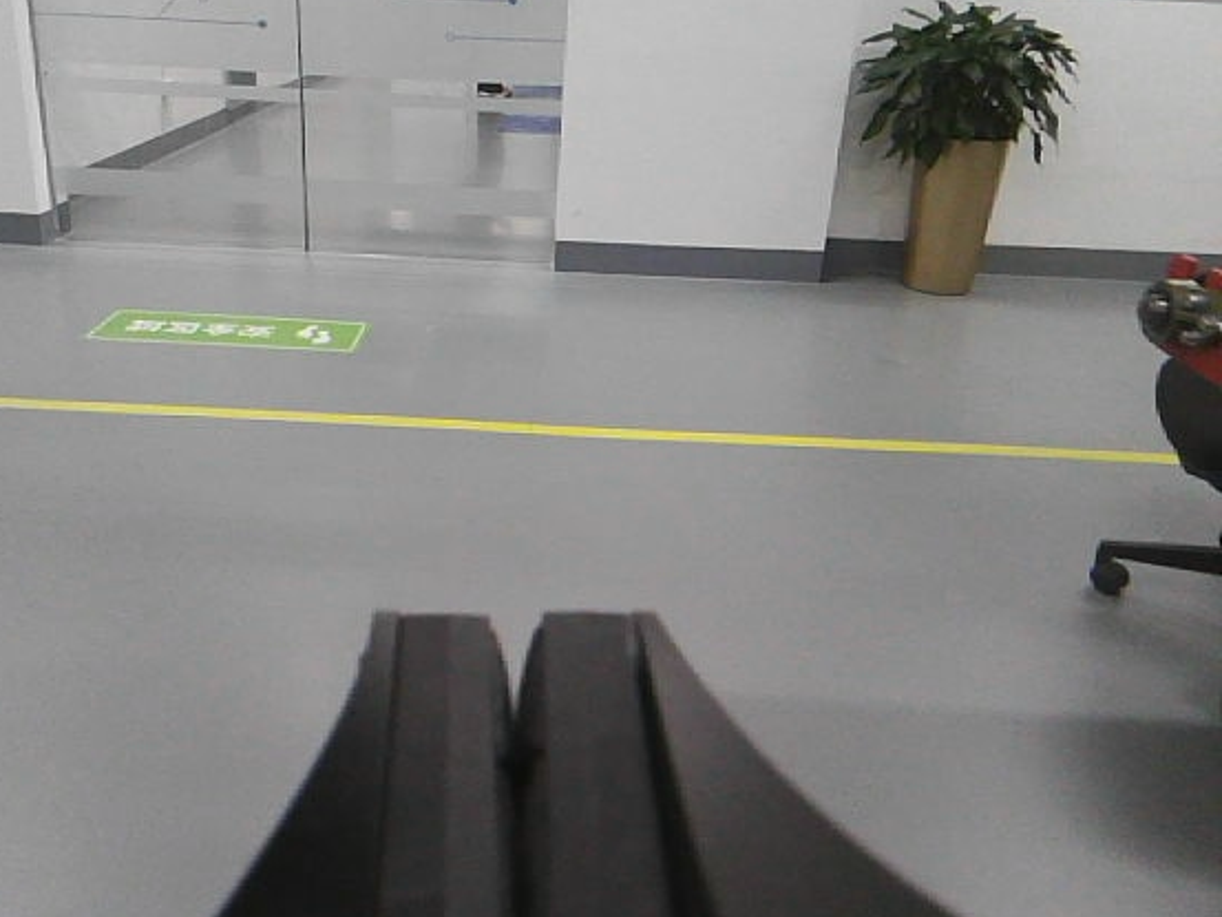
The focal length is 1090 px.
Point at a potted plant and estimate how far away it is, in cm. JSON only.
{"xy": [964, 78], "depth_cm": 350.8}
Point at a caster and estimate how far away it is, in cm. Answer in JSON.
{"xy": [1105, 575], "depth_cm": 197.2}
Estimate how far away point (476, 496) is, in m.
2.23
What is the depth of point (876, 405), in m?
2.81
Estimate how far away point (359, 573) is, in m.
1.93
